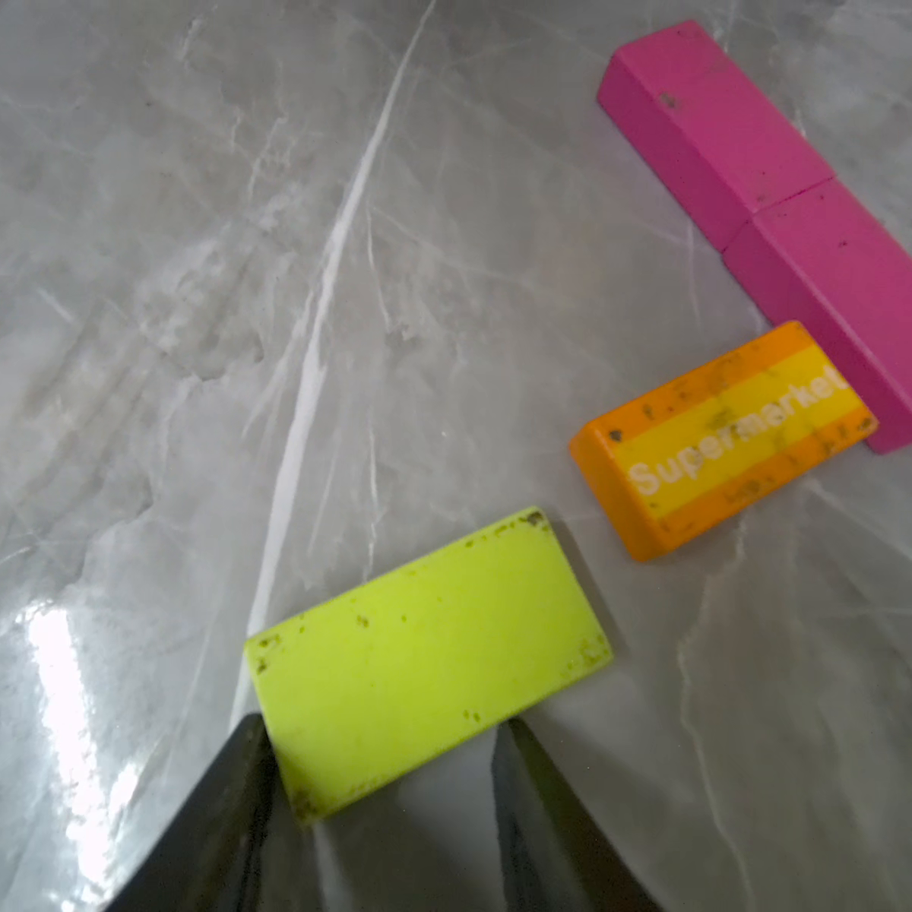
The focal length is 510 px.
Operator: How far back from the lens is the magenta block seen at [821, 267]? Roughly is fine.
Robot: Approximately 12 cm.
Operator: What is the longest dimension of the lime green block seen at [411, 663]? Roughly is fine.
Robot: Approximately 6 cm.
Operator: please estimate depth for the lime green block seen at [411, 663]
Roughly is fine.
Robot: Approximately 9 cm.
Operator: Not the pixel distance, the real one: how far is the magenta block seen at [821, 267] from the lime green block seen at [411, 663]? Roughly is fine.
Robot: Approximately 13 cm.
